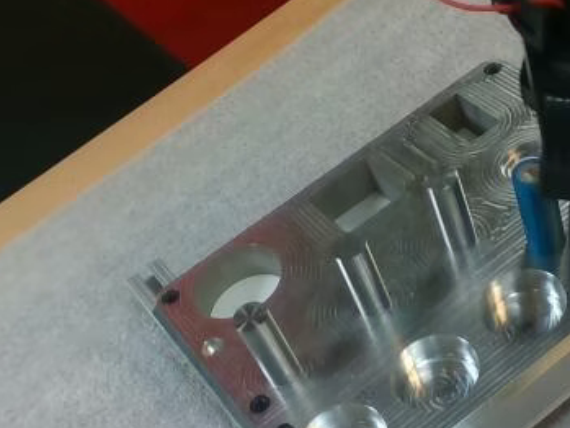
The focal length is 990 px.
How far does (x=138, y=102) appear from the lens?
1.083 meters

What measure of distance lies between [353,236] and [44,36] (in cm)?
63.8

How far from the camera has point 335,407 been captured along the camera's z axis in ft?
1.397

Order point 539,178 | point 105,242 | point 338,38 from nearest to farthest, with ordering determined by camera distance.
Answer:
point 539,178 < point 105,242 < point 338,38

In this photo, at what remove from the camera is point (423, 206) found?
0.491m

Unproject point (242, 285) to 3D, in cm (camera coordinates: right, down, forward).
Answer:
(-2.2, 3.6, 51.0)

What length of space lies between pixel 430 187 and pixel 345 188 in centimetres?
8.8

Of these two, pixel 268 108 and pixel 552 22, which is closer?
pixel 552 22

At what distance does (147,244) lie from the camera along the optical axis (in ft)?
2.043

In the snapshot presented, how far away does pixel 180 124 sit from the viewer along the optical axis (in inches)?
27.50

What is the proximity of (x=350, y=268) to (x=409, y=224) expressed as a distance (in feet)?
0.210

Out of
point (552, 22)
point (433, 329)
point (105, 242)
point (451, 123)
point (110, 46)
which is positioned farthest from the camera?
point (110, 46)

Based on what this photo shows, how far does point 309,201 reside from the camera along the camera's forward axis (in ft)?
1.696

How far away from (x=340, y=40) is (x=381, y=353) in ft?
1.069

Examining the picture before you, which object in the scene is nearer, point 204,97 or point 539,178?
point 539,178

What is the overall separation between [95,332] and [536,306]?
27.0 cm

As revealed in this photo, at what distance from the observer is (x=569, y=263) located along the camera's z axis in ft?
1.436

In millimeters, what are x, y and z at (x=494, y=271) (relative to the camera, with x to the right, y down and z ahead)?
(96, 26, 449)

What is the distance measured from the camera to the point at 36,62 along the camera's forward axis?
1000 millimetres

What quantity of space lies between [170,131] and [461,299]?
31.2 centimetres

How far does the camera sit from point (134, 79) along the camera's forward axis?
3.503ft

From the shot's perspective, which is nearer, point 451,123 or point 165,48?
point 451,123

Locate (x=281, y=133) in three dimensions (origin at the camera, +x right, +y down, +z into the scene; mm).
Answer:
(-2, -52, 657)
